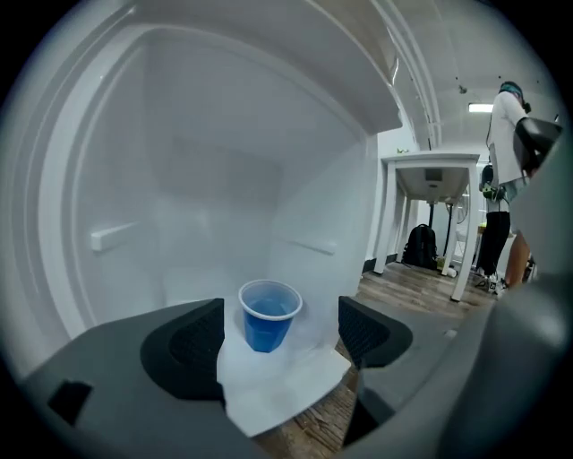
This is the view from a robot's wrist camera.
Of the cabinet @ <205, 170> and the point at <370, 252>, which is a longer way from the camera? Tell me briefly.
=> The point at <370, 252>, I'd say.
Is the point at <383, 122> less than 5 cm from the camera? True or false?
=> False
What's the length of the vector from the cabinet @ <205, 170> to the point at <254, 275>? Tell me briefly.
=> Close to 21.1 cm.
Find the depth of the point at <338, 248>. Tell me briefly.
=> 15.5 cm from the camera.
